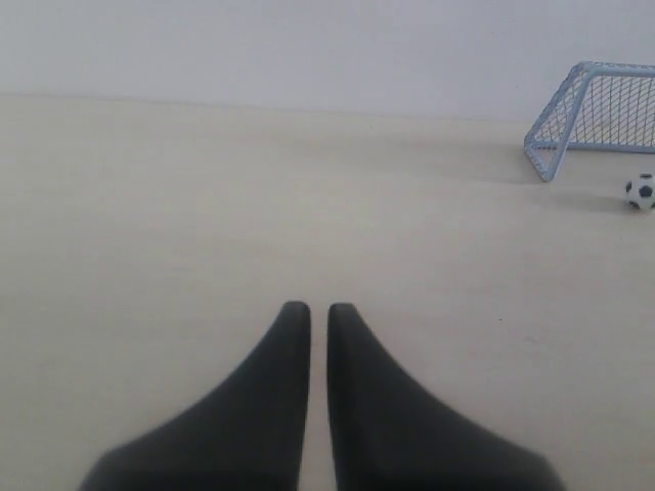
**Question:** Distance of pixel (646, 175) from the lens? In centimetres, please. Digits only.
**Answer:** 52.9

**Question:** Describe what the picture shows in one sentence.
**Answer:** Two dark gripper fingers reach over a pale, mostly empty surface, with a toy goal and a black-and-white ball off to the right.

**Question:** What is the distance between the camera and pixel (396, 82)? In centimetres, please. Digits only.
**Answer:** 66.2

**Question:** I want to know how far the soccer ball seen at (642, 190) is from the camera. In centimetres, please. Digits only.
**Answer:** 47.3

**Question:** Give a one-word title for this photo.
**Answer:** Soccer

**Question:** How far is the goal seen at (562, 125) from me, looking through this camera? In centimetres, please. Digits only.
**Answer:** 54.3

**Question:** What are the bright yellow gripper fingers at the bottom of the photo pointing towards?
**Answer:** The fingers are dark, not yellow; they point up across the pale surface.

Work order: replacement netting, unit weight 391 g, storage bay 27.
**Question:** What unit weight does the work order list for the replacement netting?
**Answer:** 391 g

